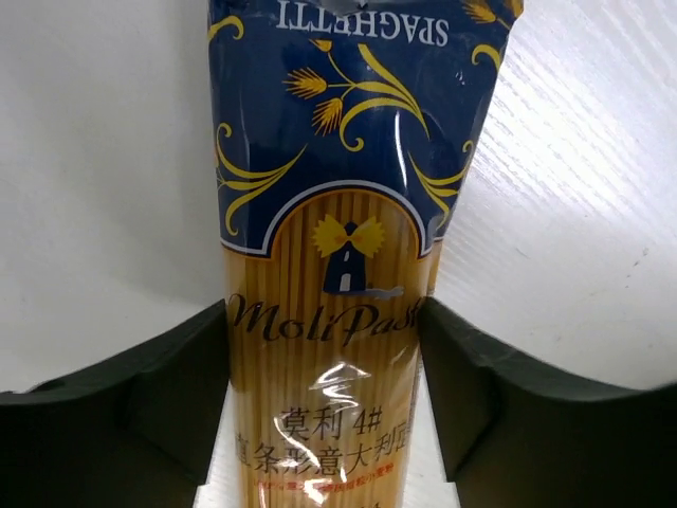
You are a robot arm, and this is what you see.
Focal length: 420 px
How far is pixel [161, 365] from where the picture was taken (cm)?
8.6 cm
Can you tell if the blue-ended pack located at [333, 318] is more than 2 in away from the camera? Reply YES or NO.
YES
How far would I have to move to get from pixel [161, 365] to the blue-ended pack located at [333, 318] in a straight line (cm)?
4.6 cm
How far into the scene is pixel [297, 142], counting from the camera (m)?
0.094 m
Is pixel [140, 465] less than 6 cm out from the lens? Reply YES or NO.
NO
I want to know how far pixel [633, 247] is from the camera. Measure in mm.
152 mm
